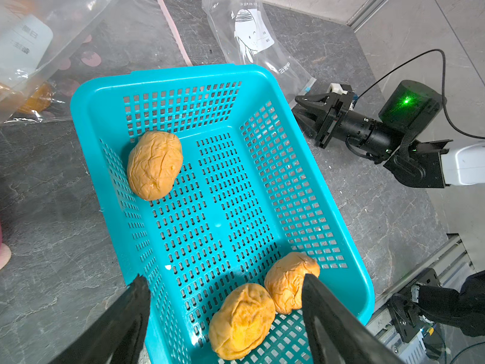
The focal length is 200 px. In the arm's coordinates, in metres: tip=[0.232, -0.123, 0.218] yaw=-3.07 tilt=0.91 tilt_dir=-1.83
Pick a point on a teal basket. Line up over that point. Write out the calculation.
Teal basket: pixel (162, 73)
Spot straight below the gripper: (167, 270)
Offset right in the image ≈ -0.041 m
Offset up in the image ≈ 0.198 m
Image right, in the arm's axes = (cos(yaw), sin(yaw)) = (cos(-3.07), sin(-3.07)) = (-0.997, -0.072)
Image up, in the arm's axes = (-sin(yaw), cos(yaw)) = (0.072, -0.997)
Move = offset right * image right + offset up * image up = -0.041 * (-0.997, -0.072) + 0.198 * (0.072, -0.997) = (0.055, -0.194) m
Goal = tip + move = (0.232, -0.123) + (0.055, -0.194) = (0.287, -0.317) m
Distance to move = sqrt(0.055^2 + (-0.194)^2) = 0.202 m
Lined up before moving (within 0.02 m)? 0.202 >= 0.02, so no
